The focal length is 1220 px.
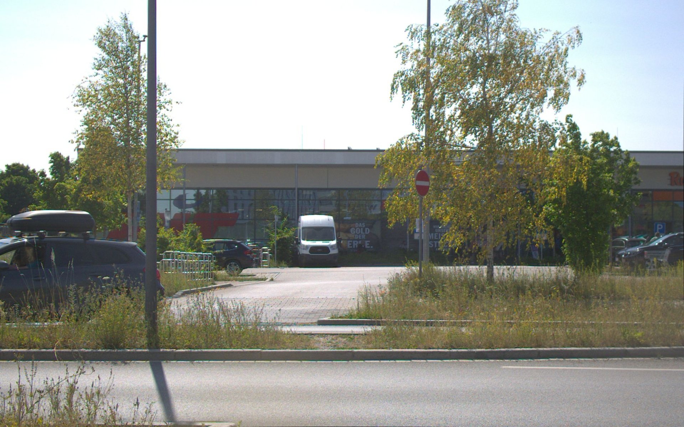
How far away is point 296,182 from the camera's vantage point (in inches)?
2915

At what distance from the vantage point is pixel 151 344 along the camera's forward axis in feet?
46.8

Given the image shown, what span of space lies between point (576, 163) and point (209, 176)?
4800 cm

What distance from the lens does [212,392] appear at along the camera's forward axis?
37.7ft

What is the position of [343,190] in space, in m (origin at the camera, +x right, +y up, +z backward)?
(0.22, 1.13, -74.11)

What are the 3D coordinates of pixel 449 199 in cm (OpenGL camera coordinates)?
(249, 23, -2773)

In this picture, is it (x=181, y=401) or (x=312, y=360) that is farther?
(x=312, y=360)

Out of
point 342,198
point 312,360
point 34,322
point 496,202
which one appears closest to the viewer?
point 312,360

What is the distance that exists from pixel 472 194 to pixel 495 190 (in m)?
0.60

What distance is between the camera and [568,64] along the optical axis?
93.8ft

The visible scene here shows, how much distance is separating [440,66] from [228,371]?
18124 mm

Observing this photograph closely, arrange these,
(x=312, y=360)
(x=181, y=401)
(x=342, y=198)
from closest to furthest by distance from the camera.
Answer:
(x=181, y=401) < (x=312, y=360) < (x=342, y=198)

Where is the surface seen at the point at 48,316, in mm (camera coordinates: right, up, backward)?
(-3848, -1410, -16120)

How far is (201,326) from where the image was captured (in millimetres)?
14923

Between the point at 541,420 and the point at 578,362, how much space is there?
3914 millimetres

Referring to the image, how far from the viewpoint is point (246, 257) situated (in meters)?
52.7

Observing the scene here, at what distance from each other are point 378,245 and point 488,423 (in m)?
64.2

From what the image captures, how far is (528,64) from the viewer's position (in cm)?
2845

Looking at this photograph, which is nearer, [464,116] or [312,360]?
[312,360]

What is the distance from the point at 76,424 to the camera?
27.3 ft

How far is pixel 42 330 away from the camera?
14.8 meters

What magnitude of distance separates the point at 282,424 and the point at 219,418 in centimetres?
65

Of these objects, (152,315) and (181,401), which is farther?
(152,315)
